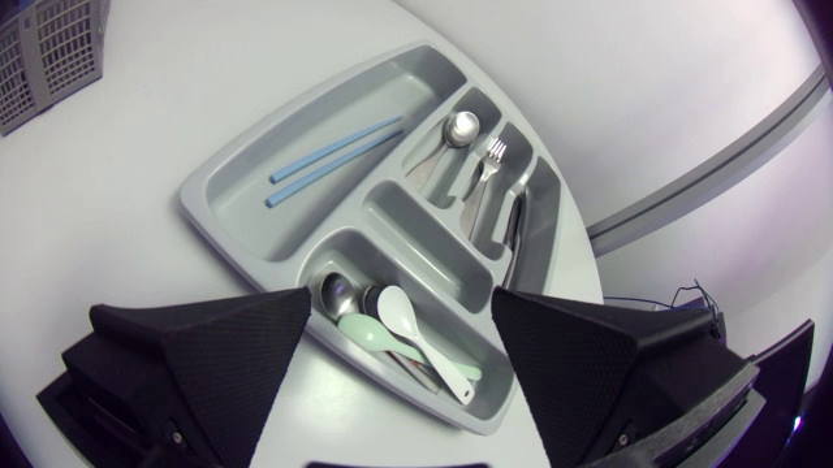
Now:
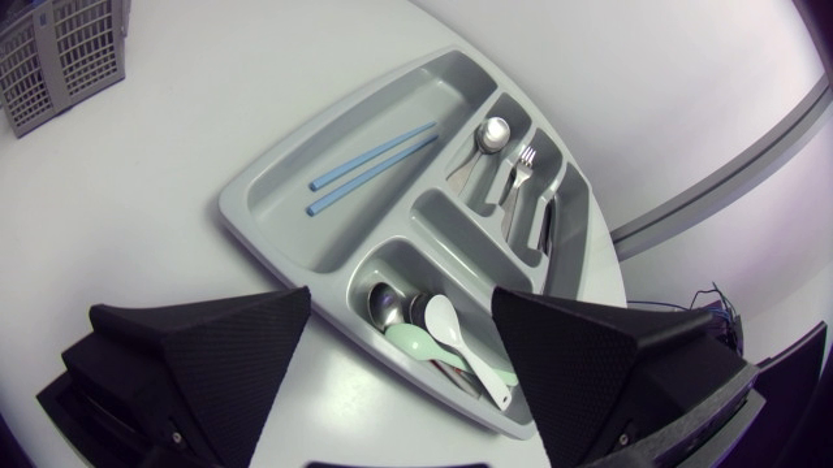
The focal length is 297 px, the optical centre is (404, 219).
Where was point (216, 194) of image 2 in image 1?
[179, 187]
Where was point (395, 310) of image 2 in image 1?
[348, 300]
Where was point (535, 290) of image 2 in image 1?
[496, 283]
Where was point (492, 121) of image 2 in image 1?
[461, 115]
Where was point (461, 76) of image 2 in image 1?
[431, 70]
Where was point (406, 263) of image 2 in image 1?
[360, 254]
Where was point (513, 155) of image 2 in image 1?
[480, 149]
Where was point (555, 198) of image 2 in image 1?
[525, 192]
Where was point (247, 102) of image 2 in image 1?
[215, 98]
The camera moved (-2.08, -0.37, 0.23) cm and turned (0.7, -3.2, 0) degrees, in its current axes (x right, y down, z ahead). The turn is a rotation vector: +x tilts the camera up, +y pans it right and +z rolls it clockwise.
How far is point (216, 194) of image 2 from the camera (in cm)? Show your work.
In image 1: (179, 187)
Lens distortion: too large to triangulate
Depth by eye ≈ 17.4 cm
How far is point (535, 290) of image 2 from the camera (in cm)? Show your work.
In image 1: (496, 283)
Lens distortion: too large to triangulate
Depth by eye ≈ 22.7 cm
